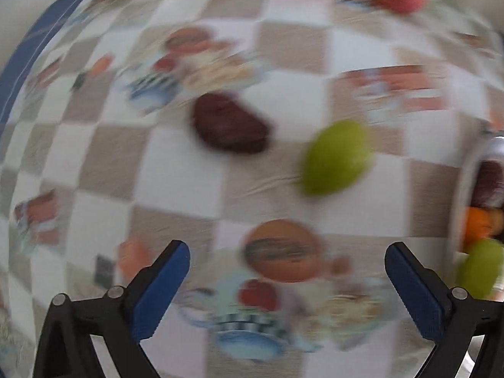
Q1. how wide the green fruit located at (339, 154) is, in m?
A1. about 0.040 metres

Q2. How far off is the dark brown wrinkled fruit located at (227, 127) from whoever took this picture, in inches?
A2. about 5.3 inches

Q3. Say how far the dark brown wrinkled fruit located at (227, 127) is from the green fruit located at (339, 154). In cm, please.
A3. about 6.7 centimetres

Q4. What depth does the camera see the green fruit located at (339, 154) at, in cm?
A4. about 12.8 centimetres

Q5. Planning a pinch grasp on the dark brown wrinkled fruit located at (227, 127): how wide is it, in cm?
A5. about 3.0 centimetres

